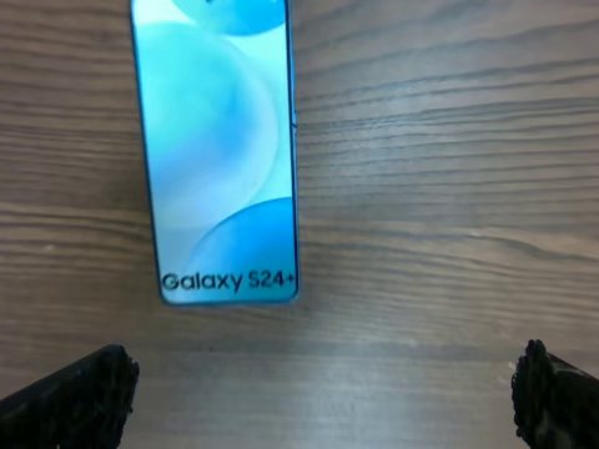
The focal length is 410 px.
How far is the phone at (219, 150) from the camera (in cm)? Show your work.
True size ≈ 7.4 cm
Edge pixels: (145, 154), (295, 146)
Size in pixels = √((295 - 145)² + (154 - 146)²) = 150 px
Depth = focal length × true size / size in pixels = 410 × 7.4 / 150 = 20.2 cm
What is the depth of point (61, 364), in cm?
22.9
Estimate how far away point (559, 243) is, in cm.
23.3
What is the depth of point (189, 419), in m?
0.24
